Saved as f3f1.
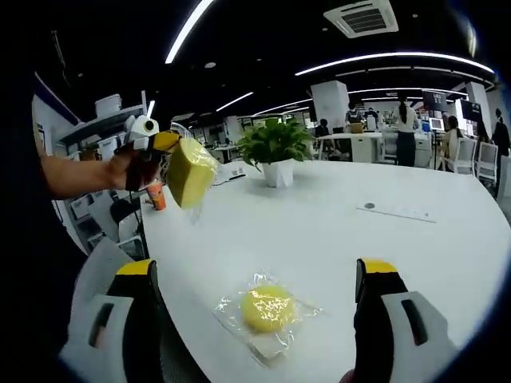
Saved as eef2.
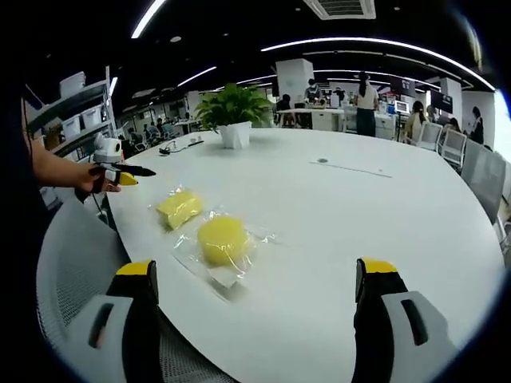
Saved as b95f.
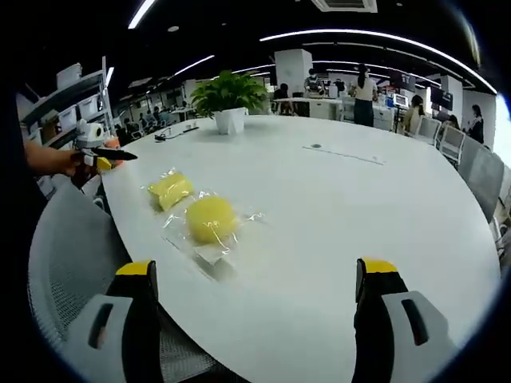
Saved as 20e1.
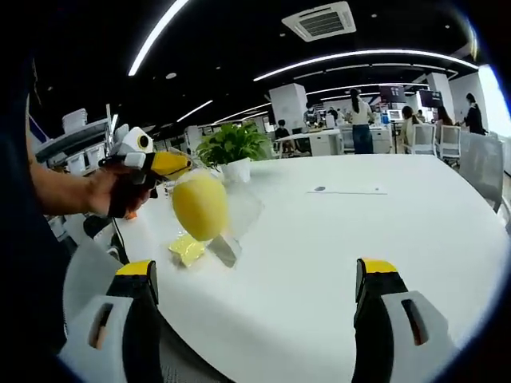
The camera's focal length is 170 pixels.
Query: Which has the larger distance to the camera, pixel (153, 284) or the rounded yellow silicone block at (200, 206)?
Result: rounded yellow silicone block at (200, 206)
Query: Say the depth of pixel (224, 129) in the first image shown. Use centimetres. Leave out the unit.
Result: 586.7
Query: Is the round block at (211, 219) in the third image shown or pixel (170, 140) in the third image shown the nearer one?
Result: round block at (211, 219) in the third image shown
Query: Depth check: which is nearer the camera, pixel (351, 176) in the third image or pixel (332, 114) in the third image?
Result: pixel (351, 176) in the third image
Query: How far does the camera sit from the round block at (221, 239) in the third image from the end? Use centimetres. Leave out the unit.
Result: 23.5
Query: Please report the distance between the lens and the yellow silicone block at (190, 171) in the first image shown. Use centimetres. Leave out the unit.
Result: 20.2
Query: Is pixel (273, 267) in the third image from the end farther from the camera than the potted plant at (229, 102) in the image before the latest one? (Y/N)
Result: N
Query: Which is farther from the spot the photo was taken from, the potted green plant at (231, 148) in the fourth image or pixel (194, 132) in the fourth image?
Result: pixel (194, 132) in the fourth image
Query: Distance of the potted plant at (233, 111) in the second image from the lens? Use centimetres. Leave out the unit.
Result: 70.9
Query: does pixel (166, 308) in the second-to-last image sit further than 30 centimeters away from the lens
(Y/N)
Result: N
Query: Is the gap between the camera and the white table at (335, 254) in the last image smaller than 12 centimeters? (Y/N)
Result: N
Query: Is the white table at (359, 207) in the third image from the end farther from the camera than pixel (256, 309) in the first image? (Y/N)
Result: Y
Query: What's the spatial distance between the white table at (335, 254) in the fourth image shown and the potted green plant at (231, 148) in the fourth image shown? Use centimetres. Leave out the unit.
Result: 62.0
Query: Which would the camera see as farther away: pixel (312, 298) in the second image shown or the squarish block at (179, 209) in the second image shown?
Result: squarish block at (179, 209) in the second image shown
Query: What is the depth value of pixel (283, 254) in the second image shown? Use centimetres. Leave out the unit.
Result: 24.3
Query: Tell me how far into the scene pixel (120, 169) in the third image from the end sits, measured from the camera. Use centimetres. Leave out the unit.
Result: 29.8
